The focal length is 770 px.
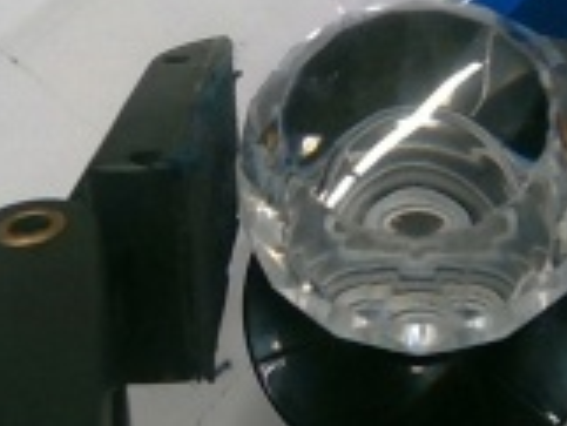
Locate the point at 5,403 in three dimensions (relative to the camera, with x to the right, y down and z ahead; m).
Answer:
(-0.020, 0.014, 0.059)

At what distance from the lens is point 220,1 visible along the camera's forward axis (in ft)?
0.536

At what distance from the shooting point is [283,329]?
10.2 cm

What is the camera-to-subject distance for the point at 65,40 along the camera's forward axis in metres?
0.166

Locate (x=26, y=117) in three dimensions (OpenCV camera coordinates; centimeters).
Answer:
(-5.2, -2.0, 16.0)

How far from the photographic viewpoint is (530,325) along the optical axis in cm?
9.7

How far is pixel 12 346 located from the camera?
0.065 meters

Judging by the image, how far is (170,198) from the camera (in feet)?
0.267

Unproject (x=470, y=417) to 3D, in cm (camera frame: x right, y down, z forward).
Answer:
(2.3, 2.5, 9.5)

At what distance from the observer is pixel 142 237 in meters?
0.083

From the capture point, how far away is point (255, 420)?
130 mm

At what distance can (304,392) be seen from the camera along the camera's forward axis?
99 mm
